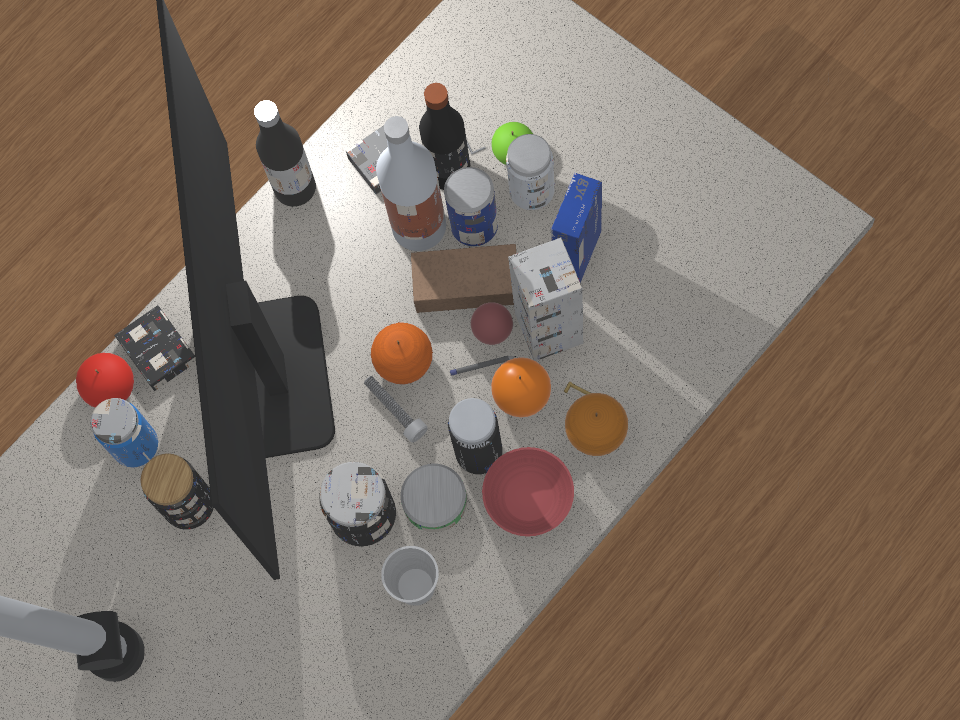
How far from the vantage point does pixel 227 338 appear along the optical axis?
2043 millimetres

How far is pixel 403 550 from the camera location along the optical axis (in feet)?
7.178

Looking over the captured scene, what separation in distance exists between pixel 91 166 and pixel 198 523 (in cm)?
121.8

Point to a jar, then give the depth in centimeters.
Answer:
[177,491], 216.4 centimeters

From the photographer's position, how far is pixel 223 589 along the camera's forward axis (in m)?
2.259

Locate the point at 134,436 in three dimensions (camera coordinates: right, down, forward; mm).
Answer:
(-443, 98, 2230)

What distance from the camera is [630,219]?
94.28 inches

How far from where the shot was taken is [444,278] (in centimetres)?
233.4

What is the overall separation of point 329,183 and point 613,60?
440mm

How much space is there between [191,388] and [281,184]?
302mm

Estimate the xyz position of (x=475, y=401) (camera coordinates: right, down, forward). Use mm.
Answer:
(-6, 52, 2167)

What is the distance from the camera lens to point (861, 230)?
2369mm

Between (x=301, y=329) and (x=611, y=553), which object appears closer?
(x=301, y=329)

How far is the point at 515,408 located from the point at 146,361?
505 millimetres

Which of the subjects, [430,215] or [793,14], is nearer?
[430,215]

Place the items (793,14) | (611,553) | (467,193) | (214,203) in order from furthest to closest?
1. (793,14)
2. (611,553)
3. (467,193)
4. (214,203)

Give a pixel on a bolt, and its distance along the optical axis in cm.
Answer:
[397, 411], 230.1 cm

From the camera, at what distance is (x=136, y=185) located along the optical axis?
10.697 feet

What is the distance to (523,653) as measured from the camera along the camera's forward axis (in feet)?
9.611
